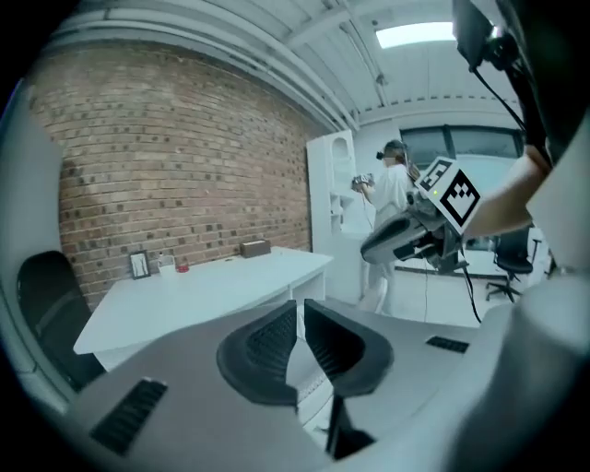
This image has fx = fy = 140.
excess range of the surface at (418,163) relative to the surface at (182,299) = 1.461 m
